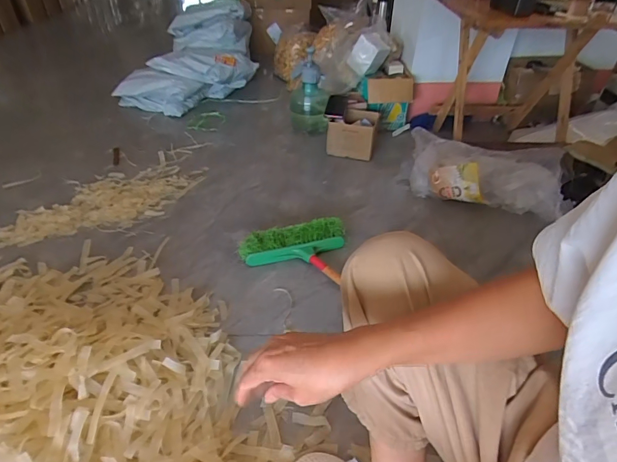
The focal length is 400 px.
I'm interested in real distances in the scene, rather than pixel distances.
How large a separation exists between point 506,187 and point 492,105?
631mm

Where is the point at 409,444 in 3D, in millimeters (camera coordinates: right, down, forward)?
(125, 263, 493)

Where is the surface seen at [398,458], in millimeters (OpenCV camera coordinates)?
(113, 287, 505)

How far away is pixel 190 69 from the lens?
1772mm

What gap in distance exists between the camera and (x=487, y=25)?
0.988 meters

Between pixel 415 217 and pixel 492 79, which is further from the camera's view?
pixel 492 79

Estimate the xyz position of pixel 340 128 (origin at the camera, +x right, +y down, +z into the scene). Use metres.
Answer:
(0.113, -0.363, 1.421)

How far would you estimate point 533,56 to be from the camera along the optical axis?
1616 mm

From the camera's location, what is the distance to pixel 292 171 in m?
1.420

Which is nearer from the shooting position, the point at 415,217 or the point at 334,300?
the point at 334,300

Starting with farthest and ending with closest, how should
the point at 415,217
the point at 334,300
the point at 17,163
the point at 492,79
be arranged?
the point at 492,79
the point at 17,163
the point at 415,217
the point at 334,300

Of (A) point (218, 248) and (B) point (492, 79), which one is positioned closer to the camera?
(A) point (218, 248)

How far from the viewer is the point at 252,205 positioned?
1253 mm

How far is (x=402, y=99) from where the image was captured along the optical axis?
5.175 ft

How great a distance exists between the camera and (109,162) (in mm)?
1438

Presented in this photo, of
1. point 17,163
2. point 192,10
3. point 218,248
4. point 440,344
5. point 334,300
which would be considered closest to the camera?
point 440,344

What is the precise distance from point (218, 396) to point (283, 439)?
150 millimetres

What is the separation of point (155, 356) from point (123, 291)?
23.6 centimetres

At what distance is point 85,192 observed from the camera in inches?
50.03

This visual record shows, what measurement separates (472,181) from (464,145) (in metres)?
0.165

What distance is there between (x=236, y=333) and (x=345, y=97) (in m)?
1.072

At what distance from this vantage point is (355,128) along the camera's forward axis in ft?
4.611

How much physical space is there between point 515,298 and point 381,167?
1154 mm
